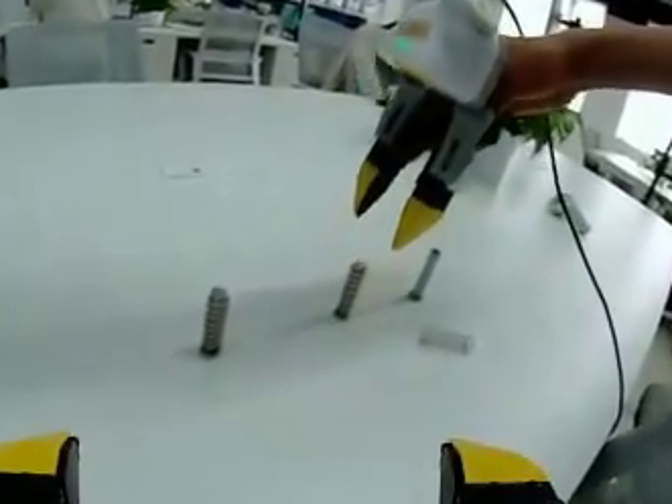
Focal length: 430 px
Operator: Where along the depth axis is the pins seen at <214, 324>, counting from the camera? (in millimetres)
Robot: 290 millimetres
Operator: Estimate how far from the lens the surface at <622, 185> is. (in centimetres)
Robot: 293.6 centimetres
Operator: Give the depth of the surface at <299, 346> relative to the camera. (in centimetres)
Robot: 34.4 centimetres
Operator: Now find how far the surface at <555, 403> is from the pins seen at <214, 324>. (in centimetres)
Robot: 32.6 centimetres
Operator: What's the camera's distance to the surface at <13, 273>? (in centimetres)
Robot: 30.5 centimetres
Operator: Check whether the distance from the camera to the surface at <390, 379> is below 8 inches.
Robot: nope
